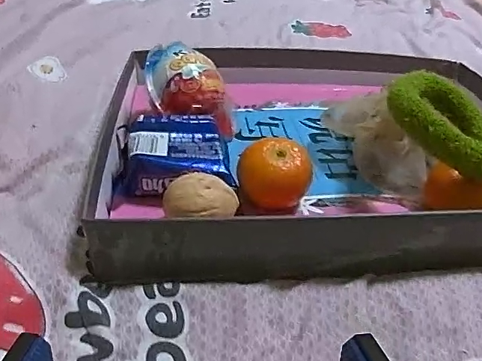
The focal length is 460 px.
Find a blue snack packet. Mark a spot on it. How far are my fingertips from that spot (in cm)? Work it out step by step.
Where the fingertips would meet: at (199, 337), depth ≈ 13.1 cm
Blue snack packet: at (164, 148), depth ≈ 24.6 cm
Forward = object depth - fingertip depth = 24.6 - 13.1 = 11.5 cm
Right of the fingertips ≈ -1.9 cm
Down from the fingertips ≈ -7.2 cm
Distance = sqrt(forward^2 + right^2 + down^2) = sqrt(11.5^2 + (-1.9)^2 + (-7.2)^2) = 13.7 cm
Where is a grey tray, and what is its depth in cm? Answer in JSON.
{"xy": [272, 246], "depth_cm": 19.6}
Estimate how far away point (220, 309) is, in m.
0.19
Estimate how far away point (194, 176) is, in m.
0.22
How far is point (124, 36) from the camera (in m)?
0.46
